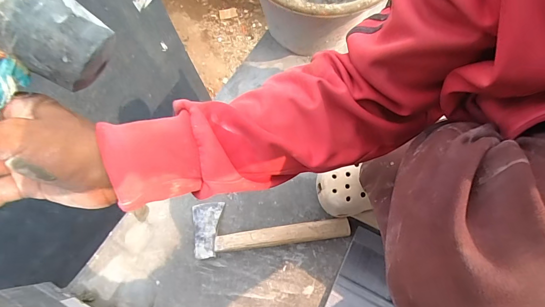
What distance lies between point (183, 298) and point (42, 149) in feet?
1.333

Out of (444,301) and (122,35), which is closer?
(444,301)

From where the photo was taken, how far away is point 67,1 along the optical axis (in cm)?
23.1

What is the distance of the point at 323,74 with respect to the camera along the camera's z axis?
0.954 ft

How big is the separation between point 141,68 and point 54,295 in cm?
165.6

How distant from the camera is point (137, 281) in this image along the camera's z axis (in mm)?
545

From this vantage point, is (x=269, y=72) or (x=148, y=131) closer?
(x=148, y=131)

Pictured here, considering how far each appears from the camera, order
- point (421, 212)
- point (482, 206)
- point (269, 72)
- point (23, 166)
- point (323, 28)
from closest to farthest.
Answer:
point (482, 206) < point (421, 212) < point (23, 166) < point (323, 28) < point (269, 72)

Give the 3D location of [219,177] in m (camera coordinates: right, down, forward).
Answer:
(-0.043, 0.020, 0.258)

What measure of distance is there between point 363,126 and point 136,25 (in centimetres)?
177.1

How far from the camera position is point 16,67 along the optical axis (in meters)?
0.228

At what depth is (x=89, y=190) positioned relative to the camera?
9.36 inches

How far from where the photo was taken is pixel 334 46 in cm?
61.8

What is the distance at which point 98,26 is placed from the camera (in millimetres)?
243

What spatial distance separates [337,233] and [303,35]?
35.0 centimetres

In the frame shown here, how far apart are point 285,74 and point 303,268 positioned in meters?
0.361

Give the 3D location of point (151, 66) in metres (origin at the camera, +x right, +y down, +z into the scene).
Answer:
(-0.738, -0.528, 1.945)

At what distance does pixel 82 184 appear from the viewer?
0.760ft

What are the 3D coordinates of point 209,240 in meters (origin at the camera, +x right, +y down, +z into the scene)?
(-0.106, 0.148, 0.542)

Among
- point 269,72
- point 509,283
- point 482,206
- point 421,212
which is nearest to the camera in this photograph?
point 509,283

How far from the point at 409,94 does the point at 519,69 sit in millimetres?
88

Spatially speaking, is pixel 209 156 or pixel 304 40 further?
pixel 304 40

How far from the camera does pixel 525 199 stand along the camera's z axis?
0.449 ft
